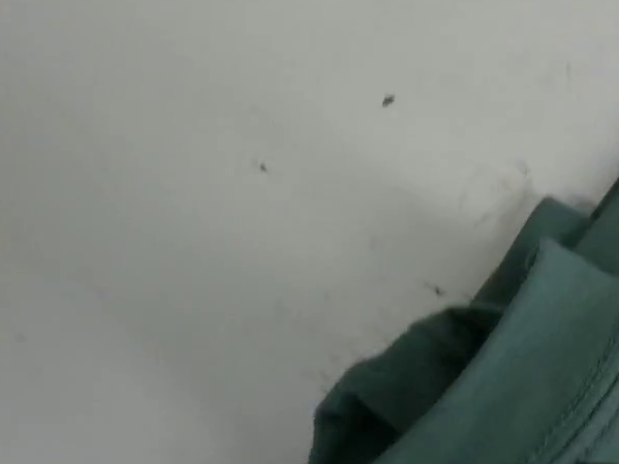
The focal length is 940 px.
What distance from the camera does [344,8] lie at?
344mm

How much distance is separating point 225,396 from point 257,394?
0.43 inches

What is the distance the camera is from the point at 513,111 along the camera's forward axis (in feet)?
0.957

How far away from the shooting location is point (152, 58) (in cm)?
37.3

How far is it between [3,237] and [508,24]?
0.196m

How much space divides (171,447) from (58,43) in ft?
0.625

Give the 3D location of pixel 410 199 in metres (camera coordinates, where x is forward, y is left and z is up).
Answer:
(0.292, -0.032, 0.010)

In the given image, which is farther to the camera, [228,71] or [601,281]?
[228,71]

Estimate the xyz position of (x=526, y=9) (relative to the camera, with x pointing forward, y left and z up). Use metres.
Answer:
(0.310, -0.072, 0.073)

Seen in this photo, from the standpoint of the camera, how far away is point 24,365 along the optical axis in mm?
324

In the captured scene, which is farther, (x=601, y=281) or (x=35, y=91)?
(x=35, y=91)

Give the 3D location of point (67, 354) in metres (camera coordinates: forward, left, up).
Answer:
(0.319, 0.079, -0.041)

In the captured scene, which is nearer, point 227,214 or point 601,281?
point 601,281

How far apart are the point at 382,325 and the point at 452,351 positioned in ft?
0.079

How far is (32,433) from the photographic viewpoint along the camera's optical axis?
309mm

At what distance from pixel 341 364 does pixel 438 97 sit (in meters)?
0.095

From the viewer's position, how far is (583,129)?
278 millimetres

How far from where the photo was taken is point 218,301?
0.304 meters

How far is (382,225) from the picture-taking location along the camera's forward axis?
11.49 inches

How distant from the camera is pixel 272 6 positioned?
0.360 metres

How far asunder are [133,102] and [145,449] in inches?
5.43
